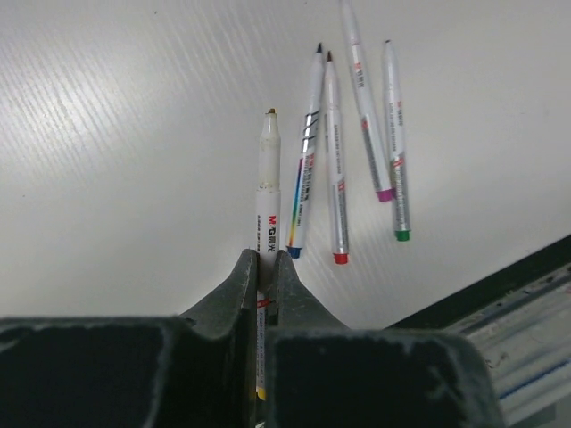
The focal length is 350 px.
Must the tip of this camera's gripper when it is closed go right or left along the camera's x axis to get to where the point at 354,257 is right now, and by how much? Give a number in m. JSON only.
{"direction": "right", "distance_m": 0.046}

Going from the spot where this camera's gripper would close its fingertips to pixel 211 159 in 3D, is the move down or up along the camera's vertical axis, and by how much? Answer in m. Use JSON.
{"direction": "up", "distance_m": 0.054}

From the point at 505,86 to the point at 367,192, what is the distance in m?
0.12

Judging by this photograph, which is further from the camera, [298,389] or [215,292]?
[215,292]

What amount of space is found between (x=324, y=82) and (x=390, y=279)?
0.458 ft

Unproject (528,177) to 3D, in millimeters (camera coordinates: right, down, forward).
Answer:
(177, -28, 250)

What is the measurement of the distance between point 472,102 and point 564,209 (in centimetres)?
11.1

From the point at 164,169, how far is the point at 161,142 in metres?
0.02

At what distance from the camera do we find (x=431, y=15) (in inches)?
8.80

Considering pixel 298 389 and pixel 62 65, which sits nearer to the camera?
pixel 298 389

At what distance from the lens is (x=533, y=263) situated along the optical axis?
0.866 feet

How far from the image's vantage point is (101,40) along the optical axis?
0.20 metres

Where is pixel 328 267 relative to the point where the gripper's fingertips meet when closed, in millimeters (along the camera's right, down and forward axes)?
(29, 16, 86)

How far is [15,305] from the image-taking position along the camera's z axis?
0.21 metres

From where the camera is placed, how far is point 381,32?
0.22 metres

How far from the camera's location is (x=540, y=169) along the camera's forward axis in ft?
0.82

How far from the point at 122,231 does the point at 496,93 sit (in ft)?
0.86

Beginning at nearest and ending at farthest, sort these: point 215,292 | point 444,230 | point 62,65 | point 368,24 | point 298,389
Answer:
1. point 298,389
2. point 215,292
3. point 62,65
4. point 368,24
5. point 444,230

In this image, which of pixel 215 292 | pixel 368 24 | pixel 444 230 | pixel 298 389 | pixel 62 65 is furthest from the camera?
pixel 444 230

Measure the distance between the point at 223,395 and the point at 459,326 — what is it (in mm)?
257

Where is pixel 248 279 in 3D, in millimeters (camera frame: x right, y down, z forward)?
(-11, 19, 106)

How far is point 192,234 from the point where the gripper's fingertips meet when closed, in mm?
92

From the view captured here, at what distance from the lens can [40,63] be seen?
7.65 inches

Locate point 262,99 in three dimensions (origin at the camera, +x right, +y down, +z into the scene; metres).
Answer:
(-0.013, -0.072, 0.215)

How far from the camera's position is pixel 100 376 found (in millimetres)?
31

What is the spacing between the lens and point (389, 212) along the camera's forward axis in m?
0.24
